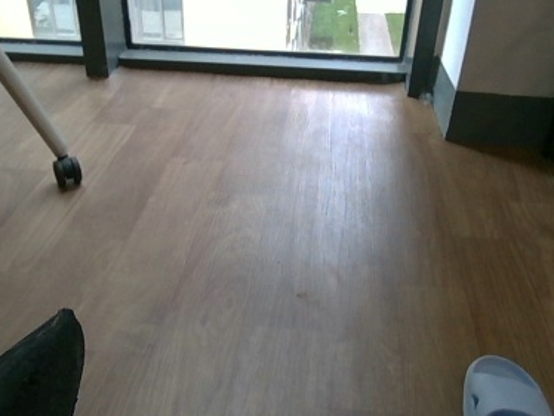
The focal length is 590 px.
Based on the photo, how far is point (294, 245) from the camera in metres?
0.933

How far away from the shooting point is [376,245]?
0.936 metres

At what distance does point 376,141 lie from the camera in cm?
123.9

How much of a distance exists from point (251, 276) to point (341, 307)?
0.141 meters

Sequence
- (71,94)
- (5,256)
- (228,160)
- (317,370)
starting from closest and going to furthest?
(317,370) → (5,256) → (228,160) → (71,94)

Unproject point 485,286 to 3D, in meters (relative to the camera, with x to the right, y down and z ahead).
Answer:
(0.299, 0.113, 0.855)

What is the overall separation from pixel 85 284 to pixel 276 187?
39.3cm

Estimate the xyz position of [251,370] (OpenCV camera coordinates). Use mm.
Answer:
(-32, 198, 719)

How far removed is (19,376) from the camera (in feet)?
0.256

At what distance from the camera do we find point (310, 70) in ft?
5.218

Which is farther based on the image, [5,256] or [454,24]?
[454,24]

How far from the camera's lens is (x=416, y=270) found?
884 millimetres

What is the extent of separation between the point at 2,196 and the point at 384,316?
2.271 ft

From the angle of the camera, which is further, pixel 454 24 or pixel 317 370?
pixel 454 24

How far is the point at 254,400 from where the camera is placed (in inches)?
26.94

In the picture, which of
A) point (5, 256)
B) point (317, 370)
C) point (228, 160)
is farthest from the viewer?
point (228, 160)

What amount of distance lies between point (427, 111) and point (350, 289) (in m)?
0.672

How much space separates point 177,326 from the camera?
777 millimetres

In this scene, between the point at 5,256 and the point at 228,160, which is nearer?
the point at 5,256

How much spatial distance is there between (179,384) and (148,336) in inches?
3.56

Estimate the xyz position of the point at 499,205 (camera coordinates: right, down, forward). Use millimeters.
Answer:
(389, -5, 1039)

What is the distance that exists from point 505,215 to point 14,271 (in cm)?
79.5

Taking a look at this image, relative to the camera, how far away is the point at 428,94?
145.5 centimetres
